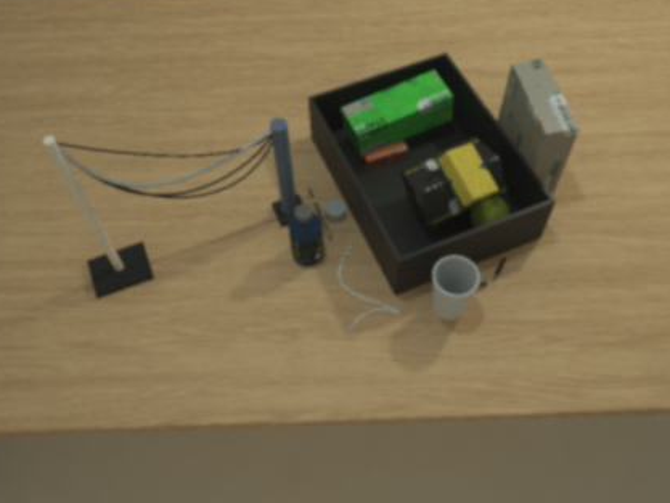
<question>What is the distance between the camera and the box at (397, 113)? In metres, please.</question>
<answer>About 1.33 meters from the camera.</answer>
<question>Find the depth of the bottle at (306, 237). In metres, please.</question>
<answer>The camera is 1.21 meters from the bottle at (306, 237).</answer>
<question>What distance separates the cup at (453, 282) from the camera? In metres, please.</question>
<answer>I'd estimate 1.22 meters.</answer>
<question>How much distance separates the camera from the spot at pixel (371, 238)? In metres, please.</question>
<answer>Estimated at 1.27 meters.</answer>
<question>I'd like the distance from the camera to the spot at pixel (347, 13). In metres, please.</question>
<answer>That's 1.64 meters.</answer>
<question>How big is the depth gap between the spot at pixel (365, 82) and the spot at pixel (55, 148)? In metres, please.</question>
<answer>Just about 0.38 meters.</answer>
